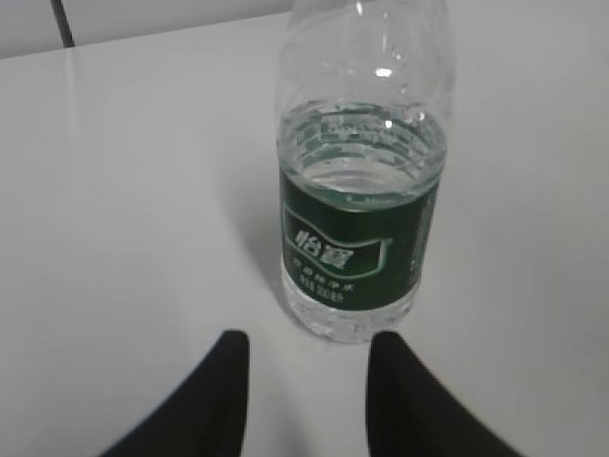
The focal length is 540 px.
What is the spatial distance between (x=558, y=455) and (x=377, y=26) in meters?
0.38

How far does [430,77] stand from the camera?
0.40 metres

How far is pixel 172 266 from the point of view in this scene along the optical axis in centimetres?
25.5

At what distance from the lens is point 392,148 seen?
6.54 inches

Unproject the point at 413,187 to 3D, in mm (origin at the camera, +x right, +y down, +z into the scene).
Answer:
(34, -13, 167)

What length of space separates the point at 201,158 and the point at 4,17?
0.756 ft

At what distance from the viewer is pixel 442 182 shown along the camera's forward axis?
30.4 centimetres

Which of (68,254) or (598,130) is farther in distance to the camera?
(598,130)

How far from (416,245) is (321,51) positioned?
0.29 metres

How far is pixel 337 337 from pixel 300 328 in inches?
0.75

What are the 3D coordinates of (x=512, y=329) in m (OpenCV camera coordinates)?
(0.087, 0.043, 0.228)

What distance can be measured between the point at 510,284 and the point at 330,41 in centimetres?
28.1

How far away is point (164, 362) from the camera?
0.22 metres

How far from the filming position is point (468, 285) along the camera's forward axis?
24.7 cm

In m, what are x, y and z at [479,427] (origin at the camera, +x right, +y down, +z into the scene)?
(0.027, 0.030, 0.083)

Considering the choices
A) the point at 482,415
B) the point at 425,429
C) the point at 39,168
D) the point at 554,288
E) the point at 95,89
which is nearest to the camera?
the point at 425,429

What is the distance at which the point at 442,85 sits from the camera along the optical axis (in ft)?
1.28

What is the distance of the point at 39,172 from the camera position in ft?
1.02

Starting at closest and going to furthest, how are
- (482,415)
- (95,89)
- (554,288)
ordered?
(482,415)
(554,288)
(95,89)

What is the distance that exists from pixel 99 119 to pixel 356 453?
27.0cm

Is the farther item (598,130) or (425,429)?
(598,130)

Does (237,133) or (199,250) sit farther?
(237,133)

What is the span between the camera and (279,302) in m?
0.24
